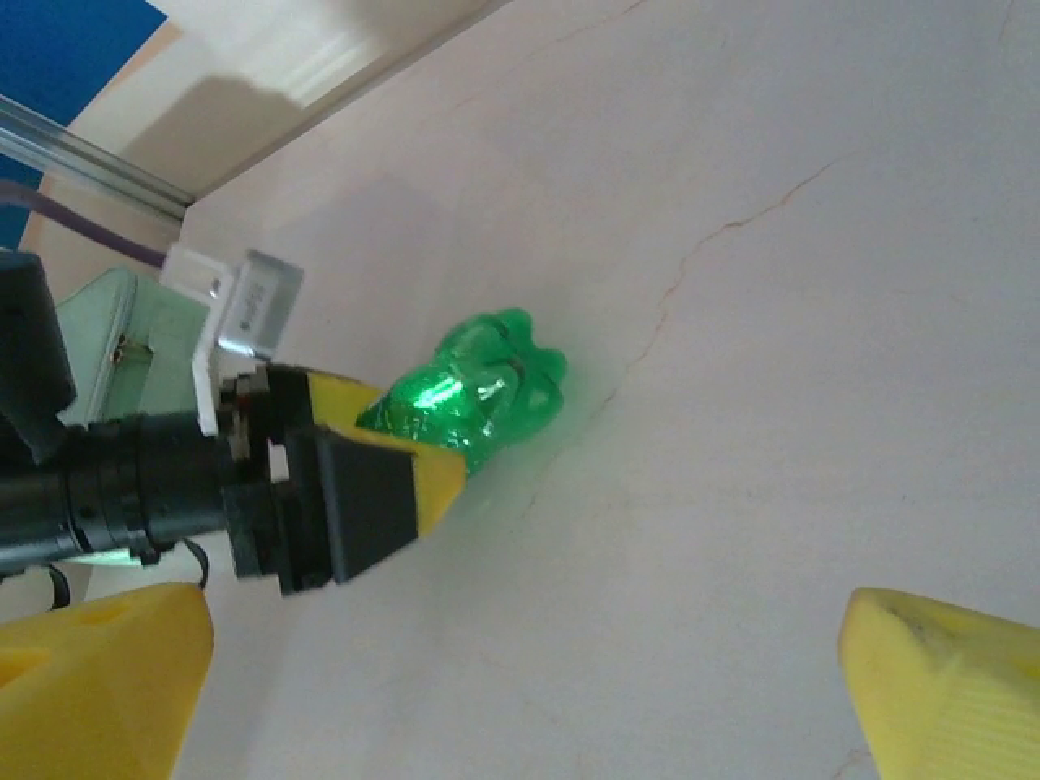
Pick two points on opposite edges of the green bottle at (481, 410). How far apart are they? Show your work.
True size ≈ 5.4 cm
Edges: (432, 357), (512, 443)
Apparent size = √((512 − 432)² + (443 − 357)²) = 117 px
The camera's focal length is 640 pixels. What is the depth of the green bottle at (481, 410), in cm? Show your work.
Distance = focal length × true size ÷ apparent size = 640 × 5.4 ÷ 117 = 29.5 cm
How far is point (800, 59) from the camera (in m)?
0.29
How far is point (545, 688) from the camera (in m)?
0.28
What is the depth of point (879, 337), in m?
0.23
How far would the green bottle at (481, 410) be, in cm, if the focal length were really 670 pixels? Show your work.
Distance = focal length × true size ÷ apparent size = 670 × 5.4 ÷ 117 = 30.9 cm
